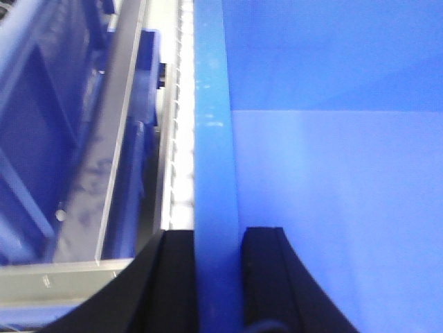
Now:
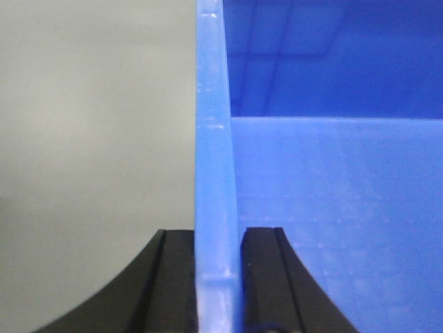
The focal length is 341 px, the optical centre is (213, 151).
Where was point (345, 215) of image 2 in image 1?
[344, 201]
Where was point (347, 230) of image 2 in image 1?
[346, 216]
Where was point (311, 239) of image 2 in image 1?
[309, 225]
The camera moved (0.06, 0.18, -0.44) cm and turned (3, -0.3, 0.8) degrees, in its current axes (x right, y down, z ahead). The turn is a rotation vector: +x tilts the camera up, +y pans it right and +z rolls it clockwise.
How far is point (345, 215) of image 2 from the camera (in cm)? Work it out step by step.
In image 1: (344, 201)
Lens distortion: small
Without the rotation = (344, 201) rotated by (-3, 0.3, -0.8) degrees = (348, 218)
Disparity in x = 348 - 345 = 3 px, too small to triangulate
Depth by eye ≈ 30.2 cm
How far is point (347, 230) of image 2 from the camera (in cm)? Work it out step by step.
In image 1: (346, 216)
Lens distortion: small
Without the rotation = (346, 216) rotated by (-3, 0.3, -0.8) degrees = (351, 233)
Disparity in x = 351 - 347 = 4 px, too small to triangulate
Depth by eye ≈ 29.5 cm
